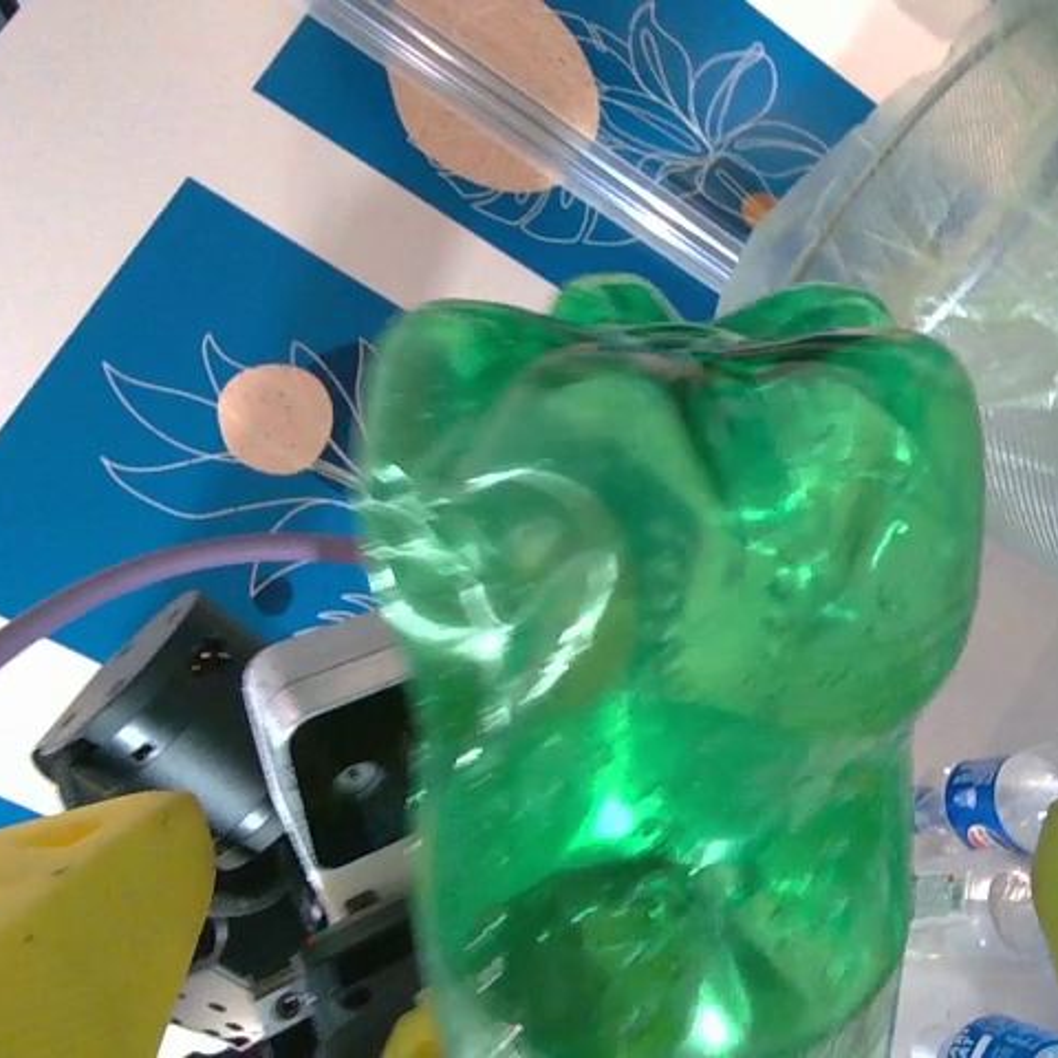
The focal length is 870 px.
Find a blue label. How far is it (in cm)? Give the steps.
Location: (970, 794)
Opposite edges: (971, 762), (987, 846)
Size in pixels = √((987 − 971)² + (846 − 762)²) = 86 px
Real size ≈ 4.8 cm
Distance from the camera = focal length × real size / size in pixels = 870 × 4.8 / 86 = 48.6 cm
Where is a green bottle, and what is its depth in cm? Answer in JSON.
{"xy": [675, 549], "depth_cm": 6.8}
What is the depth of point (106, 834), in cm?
7.9
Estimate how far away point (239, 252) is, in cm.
79.4
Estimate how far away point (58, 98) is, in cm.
75.7
